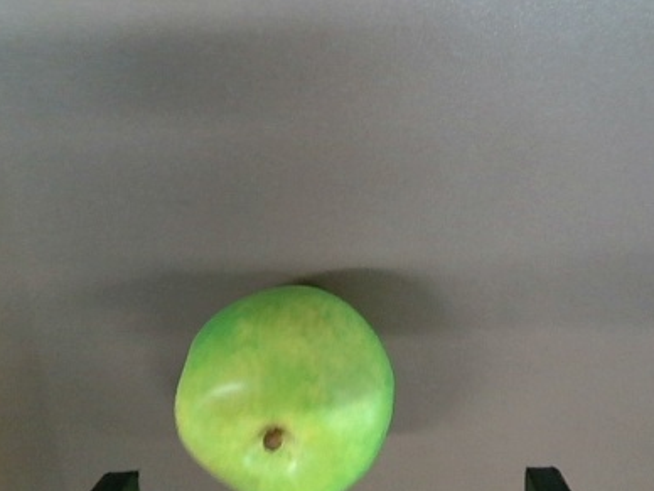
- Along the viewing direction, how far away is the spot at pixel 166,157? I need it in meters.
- Roughly 0.266 meters.
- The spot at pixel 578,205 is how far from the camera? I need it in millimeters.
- It's roughly 254 millimeters from the lens.
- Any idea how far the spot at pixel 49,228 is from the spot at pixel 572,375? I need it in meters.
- Straight line: 0.234 meters.
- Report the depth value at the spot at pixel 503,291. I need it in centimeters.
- Around 27.1 centimeters.
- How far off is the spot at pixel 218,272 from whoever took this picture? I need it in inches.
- Maybe 11.1 inches.
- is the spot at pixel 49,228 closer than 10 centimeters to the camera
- no
